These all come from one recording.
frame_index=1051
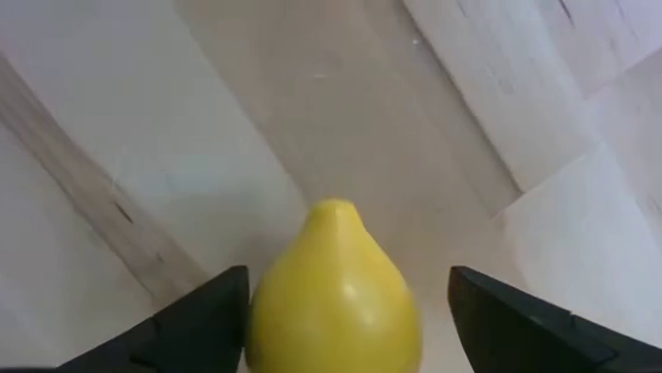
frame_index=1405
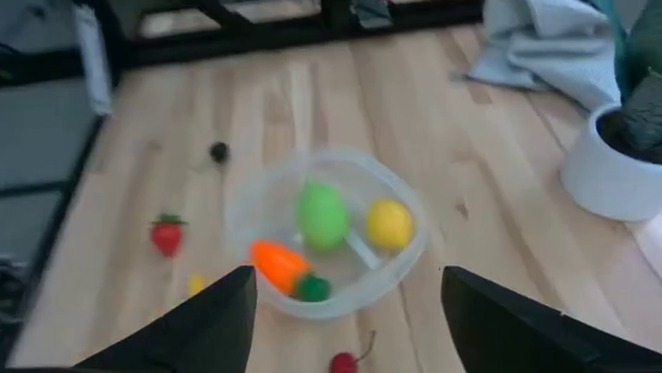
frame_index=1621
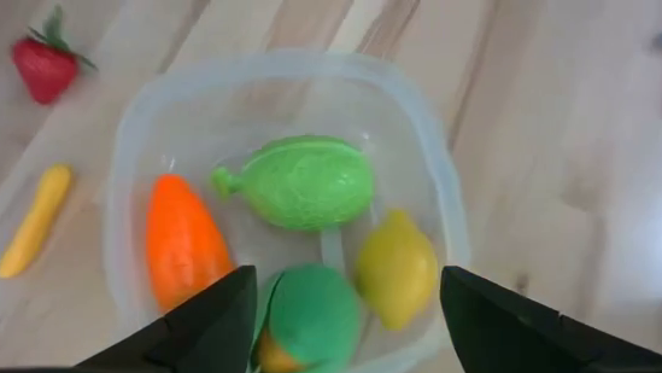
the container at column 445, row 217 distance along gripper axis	9 cm
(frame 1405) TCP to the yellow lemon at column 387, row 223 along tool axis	24 cm
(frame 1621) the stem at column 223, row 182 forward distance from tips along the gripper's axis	9 cm
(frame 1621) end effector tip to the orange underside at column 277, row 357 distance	7 cm
